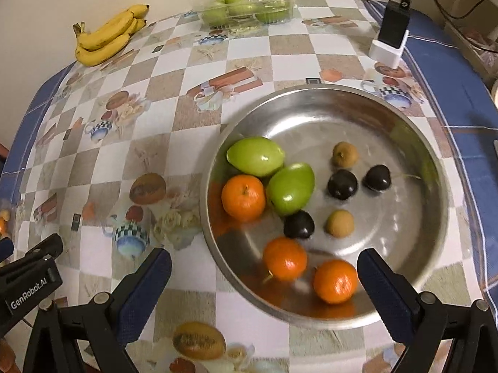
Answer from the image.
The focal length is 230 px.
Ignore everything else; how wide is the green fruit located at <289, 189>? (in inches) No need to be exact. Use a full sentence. A gripper closing on the green fruit located at <289, 189> needs an opening of about 2in.
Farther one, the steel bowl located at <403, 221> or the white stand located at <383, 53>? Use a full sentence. Comparing how far the steel bowl located at <403, 221> and the white stand located at <383, 53> are from the camera, the farther is the white stand.
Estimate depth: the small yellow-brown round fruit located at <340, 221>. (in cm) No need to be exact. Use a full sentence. From the lens, the small yellow-brown round fruit located at <340, 221> is about 18cm away.
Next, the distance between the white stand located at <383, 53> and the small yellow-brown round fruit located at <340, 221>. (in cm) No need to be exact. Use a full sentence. The segment joining the white stand located at <383, 53> and the small yellow-brown round fruit located at <340, 221> has a length of 27cm.
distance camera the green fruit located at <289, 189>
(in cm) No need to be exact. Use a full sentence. Relative to the camera, the green fruit located at <289, 189> sits at a depth of 18cm.
